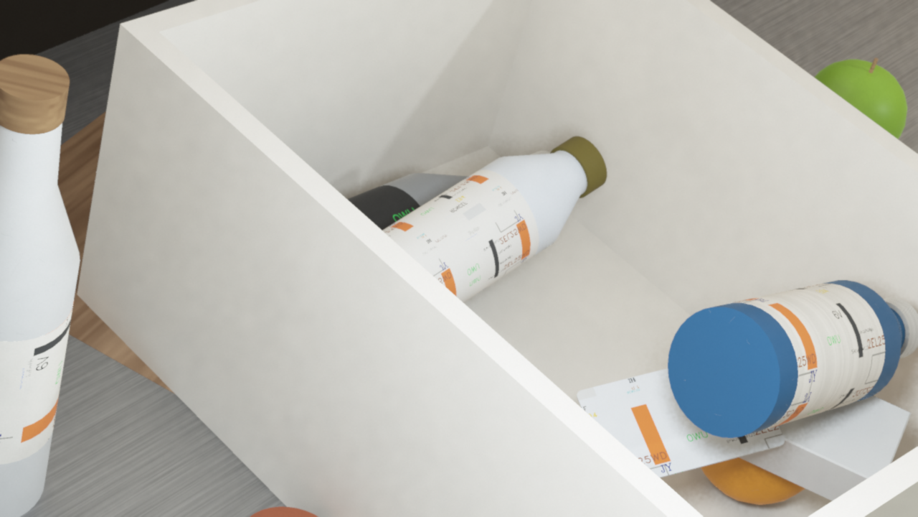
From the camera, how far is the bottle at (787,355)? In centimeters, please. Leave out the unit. 93.2
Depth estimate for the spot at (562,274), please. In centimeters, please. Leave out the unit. 121.3
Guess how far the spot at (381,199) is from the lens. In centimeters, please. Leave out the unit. 112.9
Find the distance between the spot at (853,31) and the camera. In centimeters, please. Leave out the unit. 149.2
